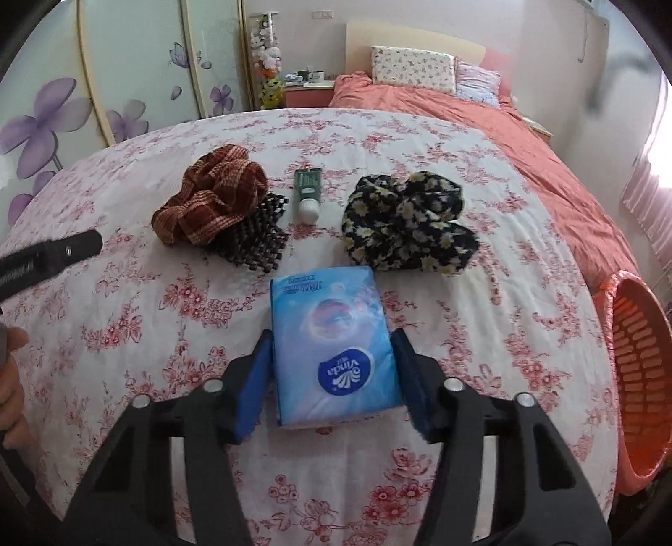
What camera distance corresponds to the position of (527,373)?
110 millimetres

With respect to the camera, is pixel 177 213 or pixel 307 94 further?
pixel 307 94

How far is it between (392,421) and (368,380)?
29mm

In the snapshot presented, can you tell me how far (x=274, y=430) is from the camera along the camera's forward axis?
9.9 centimetres

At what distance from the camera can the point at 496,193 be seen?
21.3 cm

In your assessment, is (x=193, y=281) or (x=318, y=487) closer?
(x=318, y=487)

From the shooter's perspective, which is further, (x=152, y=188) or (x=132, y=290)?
(x=152, y=188)

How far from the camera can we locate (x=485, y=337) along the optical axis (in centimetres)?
12.5

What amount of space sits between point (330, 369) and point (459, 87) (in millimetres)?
2255

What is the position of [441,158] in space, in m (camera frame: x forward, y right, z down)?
(0.250, 0.119, -0.129)

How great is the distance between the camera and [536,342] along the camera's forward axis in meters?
0.12

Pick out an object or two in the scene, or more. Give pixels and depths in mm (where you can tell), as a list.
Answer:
- small green tube [308,195]: 182 mm
- black flowered cloth [407,222]: 122 mm
- brown checked cloth [211,201]: 136 mm
- blue tissue pack [331,336]: 105 mm
- flowery bedspread [484,314]: 134 mm
- orange basket [638,378]

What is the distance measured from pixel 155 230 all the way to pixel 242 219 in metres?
0.07

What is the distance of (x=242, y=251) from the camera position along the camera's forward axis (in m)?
0.15

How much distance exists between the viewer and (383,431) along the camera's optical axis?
0.10m

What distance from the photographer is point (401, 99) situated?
124.9 cm

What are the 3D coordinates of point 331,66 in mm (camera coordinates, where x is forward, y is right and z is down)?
(1670, -28, -1773)

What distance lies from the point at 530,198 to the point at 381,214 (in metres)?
0.21
